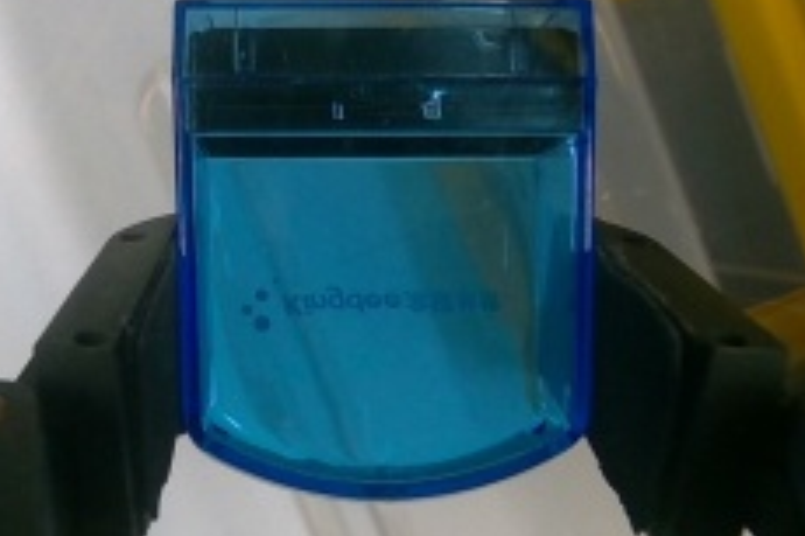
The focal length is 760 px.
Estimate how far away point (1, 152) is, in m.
0.32
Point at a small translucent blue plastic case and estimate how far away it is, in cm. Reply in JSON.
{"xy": [383, 117], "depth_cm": 8.7}
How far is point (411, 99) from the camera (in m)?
0.09
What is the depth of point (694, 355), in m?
0.07
